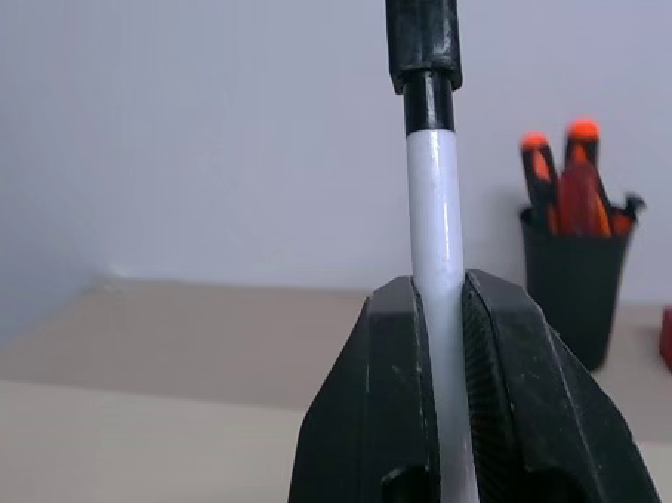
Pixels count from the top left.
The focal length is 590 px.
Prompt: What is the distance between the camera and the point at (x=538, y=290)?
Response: 423 millimeters.

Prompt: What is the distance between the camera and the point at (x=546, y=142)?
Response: 426 millimeters.

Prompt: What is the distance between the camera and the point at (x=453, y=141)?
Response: 104 millimeters.

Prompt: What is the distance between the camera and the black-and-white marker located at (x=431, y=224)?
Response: 99 millimeters.

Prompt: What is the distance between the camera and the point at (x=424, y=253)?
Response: 98 millimeters.

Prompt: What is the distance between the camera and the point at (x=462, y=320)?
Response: 92 millimeters.

